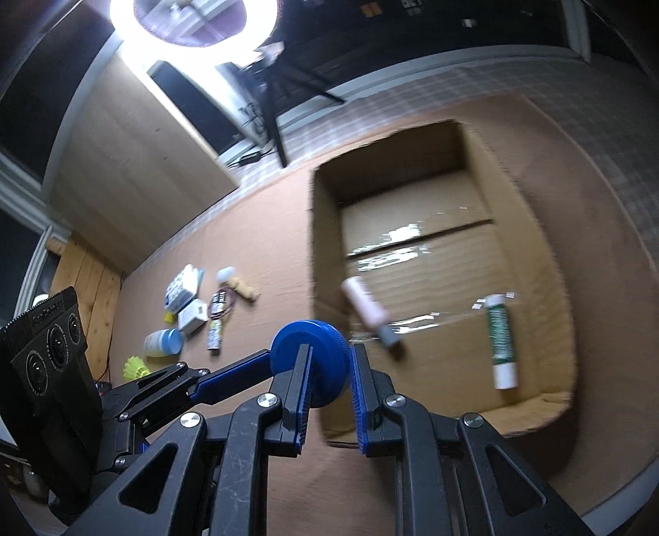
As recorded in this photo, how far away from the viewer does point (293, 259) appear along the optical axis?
306 mm

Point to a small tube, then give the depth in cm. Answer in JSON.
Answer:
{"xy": [214, 336], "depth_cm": 31.1}

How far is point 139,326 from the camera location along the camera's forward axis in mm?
484

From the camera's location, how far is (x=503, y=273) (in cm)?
18.1

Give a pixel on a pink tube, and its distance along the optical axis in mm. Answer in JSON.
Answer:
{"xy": [367, 307], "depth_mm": 209}

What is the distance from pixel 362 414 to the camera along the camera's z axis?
73 millimetres

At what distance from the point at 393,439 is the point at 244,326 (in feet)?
0.892

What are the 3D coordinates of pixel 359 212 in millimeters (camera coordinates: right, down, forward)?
(33, -83, 275)

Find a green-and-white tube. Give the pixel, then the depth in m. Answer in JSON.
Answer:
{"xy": [501, 342], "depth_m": 0.150}

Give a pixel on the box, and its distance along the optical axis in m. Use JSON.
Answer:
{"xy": [325, 256], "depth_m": 0.227}

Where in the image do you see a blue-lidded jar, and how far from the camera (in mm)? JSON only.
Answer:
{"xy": [165, 342], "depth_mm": 341}

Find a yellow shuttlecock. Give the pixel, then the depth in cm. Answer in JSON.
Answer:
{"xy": [136, 367], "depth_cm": 35.3}

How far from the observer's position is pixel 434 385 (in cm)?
17.7

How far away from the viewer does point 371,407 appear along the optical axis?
0.075m

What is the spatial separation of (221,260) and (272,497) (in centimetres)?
34.4

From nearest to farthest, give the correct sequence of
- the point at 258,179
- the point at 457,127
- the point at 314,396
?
the point at 314,396
the point at 457,127
the point at 258,179

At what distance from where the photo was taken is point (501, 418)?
0.127 metres

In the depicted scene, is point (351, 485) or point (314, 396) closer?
point (314, 396)

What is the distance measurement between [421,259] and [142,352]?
22.34 inches

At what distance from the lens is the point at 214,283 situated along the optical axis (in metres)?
0.371

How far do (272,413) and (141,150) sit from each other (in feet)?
1.805

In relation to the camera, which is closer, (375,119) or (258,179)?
(375,119)

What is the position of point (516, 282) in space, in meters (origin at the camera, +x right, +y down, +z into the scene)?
(0.157, -0.003, 0.171)
